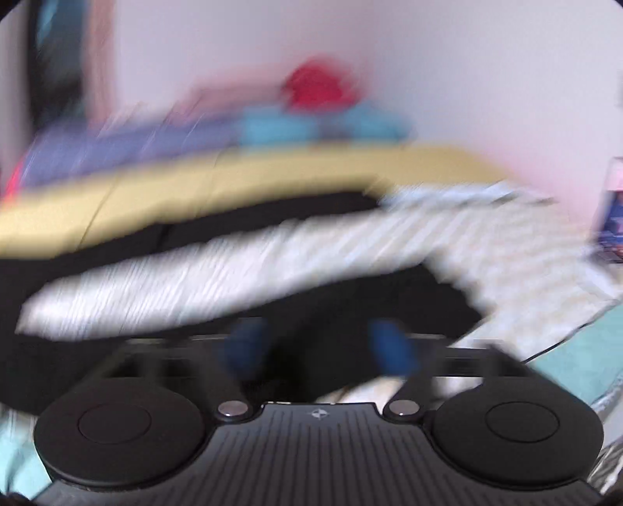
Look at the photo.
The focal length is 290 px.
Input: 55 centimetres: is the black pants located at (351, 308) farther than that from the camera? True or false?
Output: False.
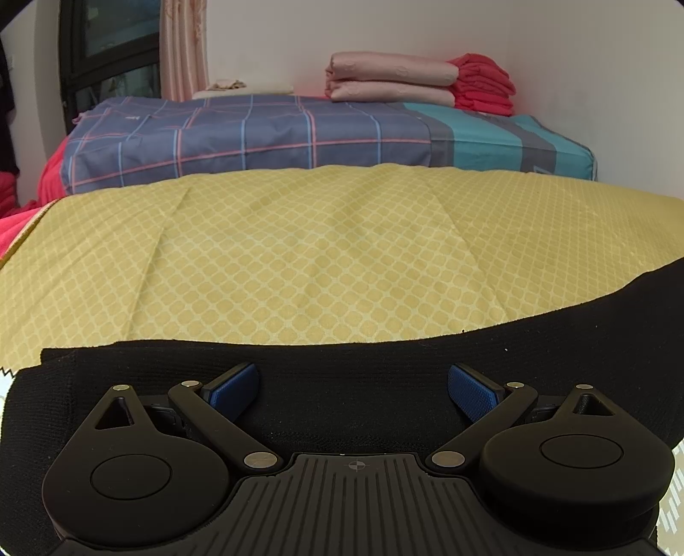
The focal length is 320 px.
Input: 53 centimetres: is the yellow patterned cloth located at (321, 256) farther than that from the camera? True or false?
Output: False.
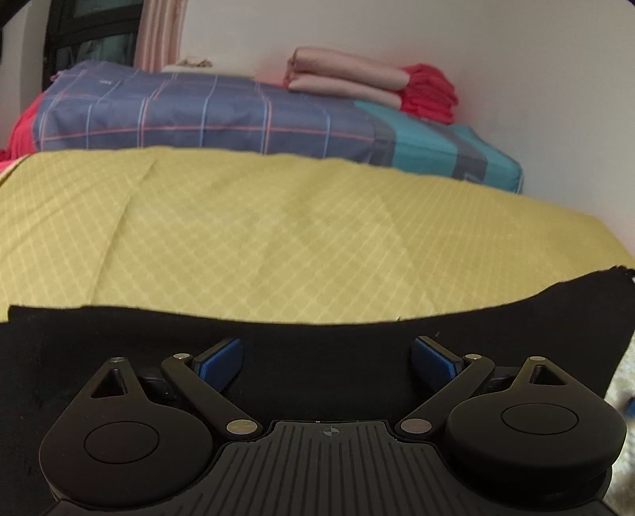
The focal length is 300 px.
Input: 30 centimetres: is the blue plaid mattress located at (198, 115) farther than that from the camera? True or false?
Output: True.
